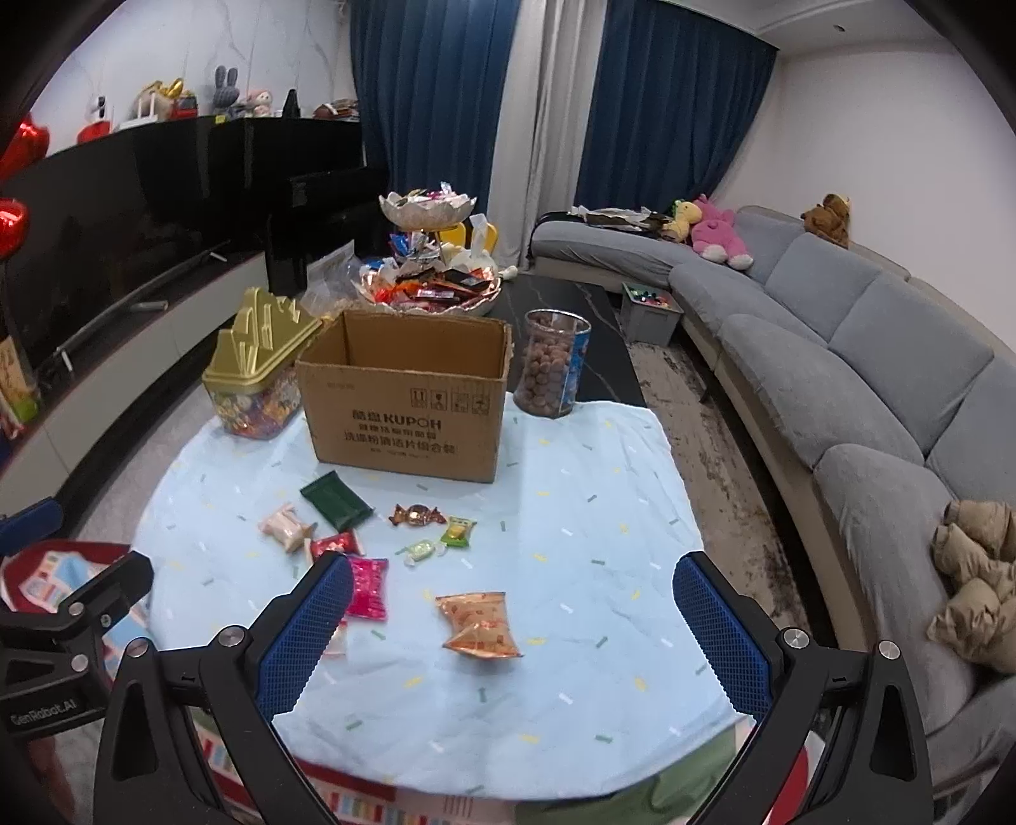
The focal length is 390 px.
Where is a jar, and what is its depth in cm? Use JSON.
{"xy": [559, 336], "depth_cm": 52.0}
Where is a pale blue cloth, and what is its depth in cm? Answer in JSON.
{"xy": [611, 692], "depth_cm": 29.1}
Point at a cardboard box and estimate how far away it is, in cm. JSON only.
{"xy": [400, 393], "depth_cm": 39.2}
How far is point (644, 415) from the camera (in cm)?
63.0
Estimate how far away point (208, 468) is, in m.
0.427
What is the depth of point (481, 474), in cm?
46.6
